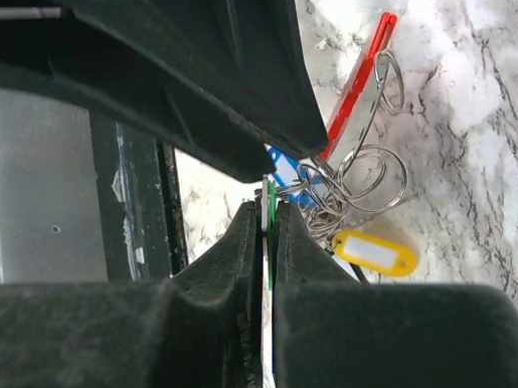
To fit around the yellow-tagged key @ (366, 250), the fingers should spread 2 cm.
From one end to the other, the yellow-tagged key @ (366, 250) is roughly 5 cm.
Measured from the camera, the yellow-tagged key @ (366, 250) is 23 cm away.
